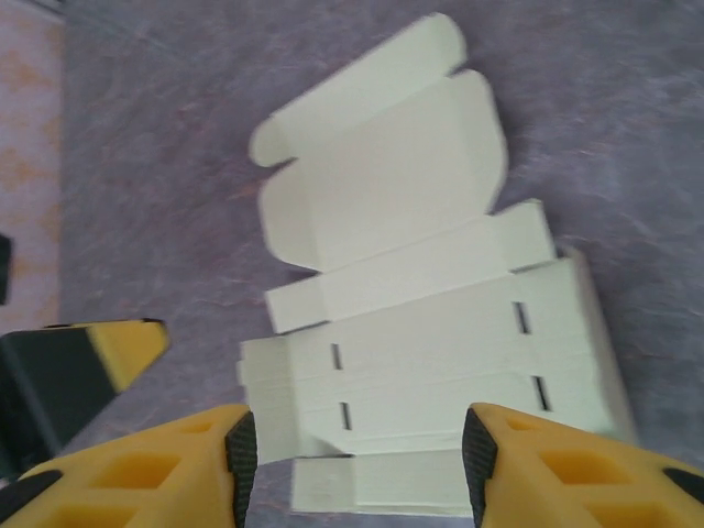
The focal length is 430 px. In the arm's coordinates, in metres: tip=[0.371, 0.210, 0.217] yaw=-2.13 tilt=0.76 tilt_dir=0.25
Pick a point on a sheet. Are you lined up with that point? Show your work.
Sheet: pixel (429, 319)
Spot straight below the gripper: (544, 329)
Offset right in the picture ≈ -0.075 m
Offset up in the picture ≈ 0.003 m
Picture right, in the arm's axes = (cos(yaw), sin(yaw)) = (cos(-2.13), sin(-2.13)) = (-0.531, -0.848)
Picture up, in the arm's axes = (-sin(yaw), cos(yaw)) = (0.848, -0.531)
Move = offset right * picture right + offset up * picture up = -0.075 * (-0.531, -0.848) + 0.003 * (0.848, -0.531) = (0.042, 0.062) m
Goal = tip + move = (0.371, 0.210) + (0.042, 0.062) = (0.413, 0.272) m
Length of the move = sqrt(0.042^2 + 0.062^2) = 0.075 m
Lined up (within 0.02 m)? 0.075 >= 0.02, so no
